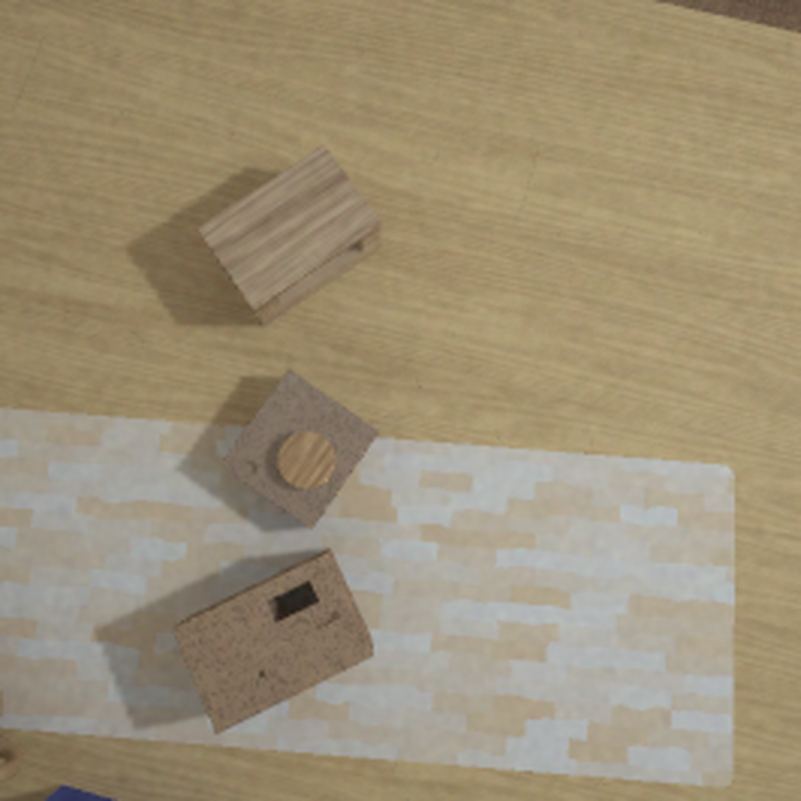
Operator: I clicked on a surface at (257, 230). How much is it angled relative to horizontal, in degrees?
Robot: 0
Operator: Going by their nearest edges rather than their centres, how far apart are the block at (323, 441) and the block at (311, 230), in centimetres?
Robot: 3.9
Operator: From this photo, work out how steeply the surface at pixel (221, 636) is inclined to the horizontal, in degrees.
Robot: 0
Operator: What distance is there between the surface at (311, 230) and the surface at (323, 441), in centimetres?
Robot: 13.3
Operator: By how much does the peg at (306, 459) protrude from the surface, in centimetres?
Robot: 0.9
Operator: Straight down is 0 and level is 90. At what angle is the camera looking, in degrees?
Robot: 7
